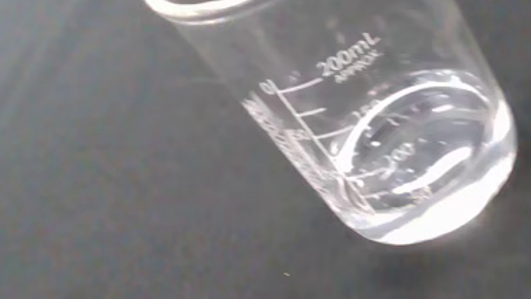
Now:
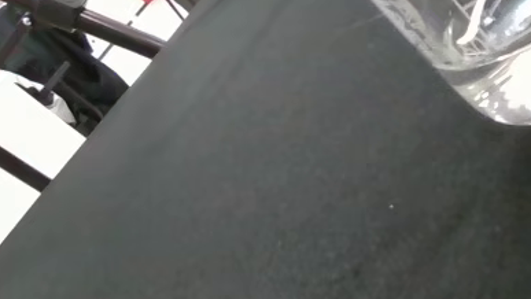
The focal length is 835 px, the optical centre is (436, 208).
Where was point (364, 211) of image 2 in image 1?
[264, 274]
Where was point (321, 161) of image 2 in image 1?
[204, 216]
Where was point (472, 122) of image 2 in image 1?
[338, 224]
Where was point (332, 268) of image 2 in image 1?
out of view
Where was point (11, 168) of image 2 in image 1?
out of view
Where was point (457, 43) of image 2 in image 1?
[353, 204]
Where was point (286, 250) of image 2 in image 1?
[196, 290]
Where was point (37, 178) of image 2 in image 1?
out of view
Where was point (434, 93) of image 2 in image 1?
[299, 186]
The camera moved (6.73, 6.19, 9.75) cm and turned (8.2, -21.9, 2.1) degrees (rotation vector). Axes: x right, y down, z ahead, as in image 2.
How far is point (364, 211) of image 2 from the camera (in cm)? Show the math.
Same point in image 1: (264, 274)
Lens distortion: small
With the camera's turn undone = (264, 274) rotated by (-8.2, 21.9, -2.1) degrees = (592, 398)
Disparity in x = 592 - 364 = 228 px
Pixels from centre = 592 - 436 = 156 px
Depth = (focal length * move right - pixels from centre * move ahead) / disparity = (835 * 6.73 - 156 * 9.75) / 228 = (5619.55 - 1521) / 228 = 4098.55 / 228 = 18.0 cm
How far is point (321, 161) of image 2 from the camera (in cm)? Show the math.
Same point in image 1: (204, 216)
Lens distortion: small
With the camera's turn undone = (204, 216) rotated by (-8.2, 21.9, -2.1) degrees = (532, 338)
Disparity in x = 532 - 321 = 211 px
Pixels from centre = 532 - 436 = 96 px
Depth = (focal length * move right - pixels from centre * move ahead) / disparity = (835 * 6.73 - 96 * 9.75) / 211 = (5619.55 - 936) / 211 = 4683.55 / 211 = 22.2 cm
